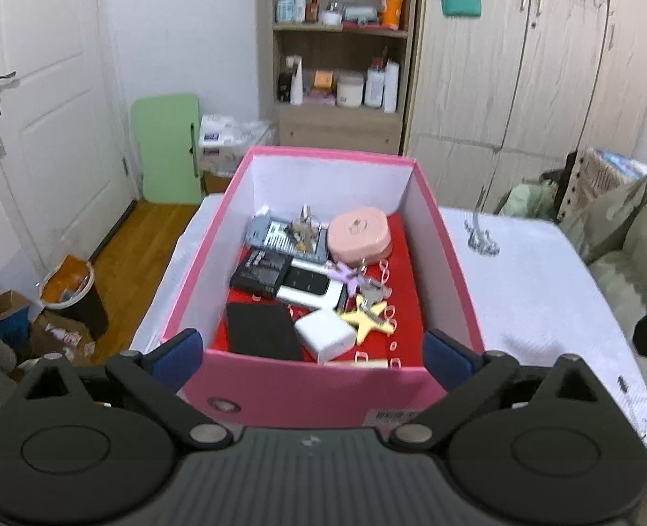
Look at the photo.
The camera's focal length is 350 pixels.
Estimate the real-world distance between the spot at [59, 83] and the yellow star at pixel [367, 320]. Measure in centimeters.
About 148.9 centimeters
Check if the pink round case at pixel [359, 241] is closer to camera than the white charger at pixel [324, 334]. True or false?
False
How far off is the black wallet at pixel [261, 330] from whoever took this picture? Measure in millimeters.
About 307 millimeters
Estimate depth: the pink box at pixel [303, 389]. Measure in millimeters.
About 210 millimeters
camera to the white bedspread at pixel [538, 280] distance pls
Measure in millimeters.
About 425 millimeters
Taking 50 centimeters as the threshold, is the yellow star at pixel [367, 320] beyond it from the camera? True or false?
False
